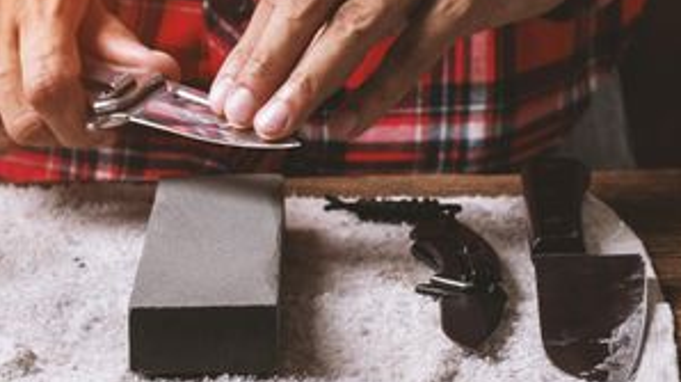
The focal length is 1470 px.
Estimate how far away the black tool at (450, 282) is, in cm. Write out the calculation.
Opposite edges: (329, 195), (476, 349)
Real size parallel to the image plane ≈ 11.9 cm
Apparent size = sqrt((476 - 329)^2 + (349 - 195)^2) = 213 px
Depth = focal length * real size / apparent size = 1470 * 11.9 / 213 = 82.1 cm
